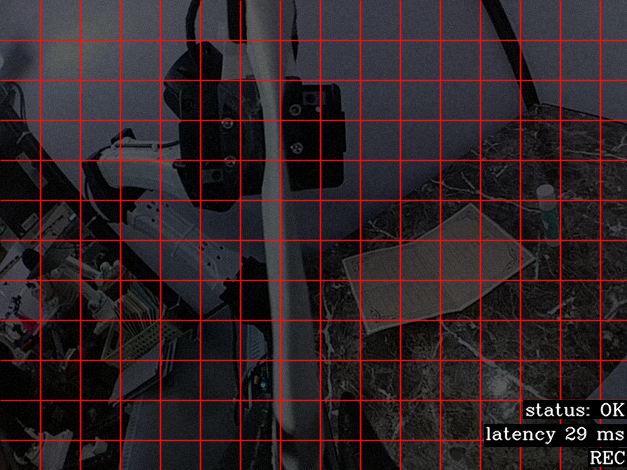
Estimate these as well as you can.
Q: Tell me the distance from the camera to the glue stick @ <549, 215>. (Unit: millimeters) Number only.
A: 341
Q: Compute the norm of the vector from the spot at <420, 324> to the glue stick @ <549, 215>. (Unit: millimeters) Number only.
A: 222
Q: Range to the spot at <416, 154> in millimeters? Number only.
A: 691
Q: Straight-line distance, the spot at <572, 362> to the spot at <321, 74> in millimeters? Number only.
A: 613
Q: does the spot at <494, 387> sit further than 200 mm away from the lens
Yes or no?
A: yes
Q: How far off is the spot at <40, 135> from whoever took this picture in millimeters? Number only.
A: 548
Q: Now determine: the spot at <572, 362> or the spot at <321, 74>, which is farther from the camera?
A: spot at <321, 74>
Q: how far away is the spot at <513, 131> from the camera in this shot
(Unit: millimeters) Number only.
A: 608
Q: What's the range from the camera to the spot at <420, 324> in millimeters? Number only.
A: 424
